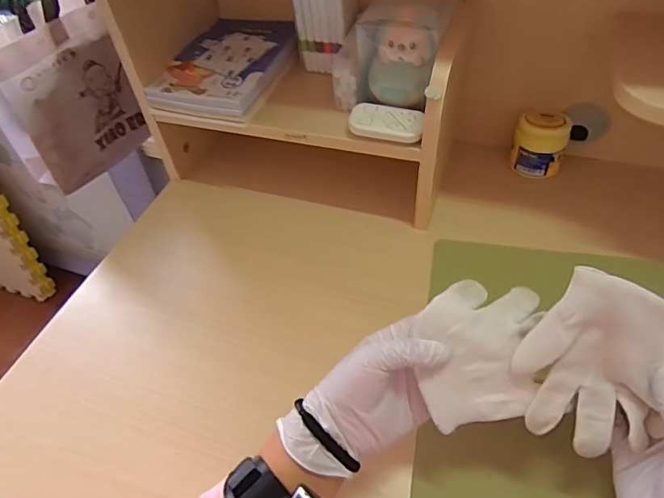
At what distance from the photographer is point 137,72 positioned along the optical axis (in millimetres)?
537

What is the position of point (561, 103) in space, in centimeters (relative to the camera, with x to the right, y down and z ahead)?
(28.2, -18.0, 58.4)

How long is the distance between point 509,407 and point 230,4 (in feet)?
1.98

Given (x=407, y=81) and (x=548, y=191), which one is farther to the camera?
(x=548, y=191)

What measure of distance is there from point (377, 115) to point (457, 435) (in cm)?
31.3

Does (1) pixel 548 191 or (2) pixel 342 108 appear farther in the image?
(1) pixel 548 191

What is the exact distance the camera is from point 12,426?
448 mm

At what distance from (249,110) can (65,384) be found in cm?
34.3

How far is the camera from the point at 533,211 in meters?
0.66

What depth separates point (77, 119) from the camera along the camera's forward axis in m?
0.60

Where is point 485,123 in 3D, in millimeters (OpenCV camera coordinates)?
(200, -164, 617)

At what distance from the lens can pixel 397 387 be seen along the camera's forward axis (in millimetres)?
368

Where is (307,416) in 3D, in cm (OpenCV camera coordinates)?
(-1.8, 12.2, 35.1)

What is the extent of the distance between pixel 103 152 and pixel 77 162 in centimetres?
4.2

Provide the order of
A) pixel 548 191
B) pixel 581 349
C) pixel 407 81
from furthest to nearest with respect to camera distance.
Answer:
pixel 548 191
pixel 407 81
pixel 581 349

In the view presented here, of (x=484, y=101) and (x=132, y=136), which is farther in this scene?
(x=132, y=136)

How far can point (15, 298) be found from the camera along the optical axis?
1432 millimetres

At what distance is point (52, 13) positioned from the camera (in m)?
0.54

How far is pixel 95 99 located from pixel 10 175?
0.69 m

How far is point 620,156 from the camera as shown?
59.6cm

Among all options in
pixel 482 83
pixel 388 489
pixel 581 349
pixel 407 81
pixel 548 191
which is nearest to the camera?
pixel 581 349

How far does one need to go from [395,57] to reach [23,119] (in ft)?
1.44

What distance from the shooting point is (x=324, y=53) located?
0.57 m
